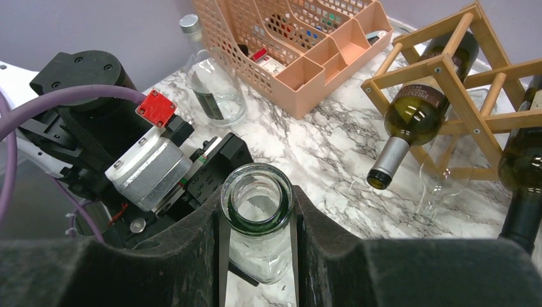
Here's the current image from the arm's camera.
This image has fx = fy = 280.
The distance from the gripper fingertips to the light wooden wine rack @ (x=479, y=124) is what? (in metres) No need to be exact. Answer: 0.34 metres
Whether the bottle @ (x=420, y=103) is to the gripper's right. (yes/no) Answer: Yes
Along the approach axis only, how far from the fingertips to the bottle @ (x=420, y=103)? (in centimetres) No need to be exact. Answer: 20 centimetres
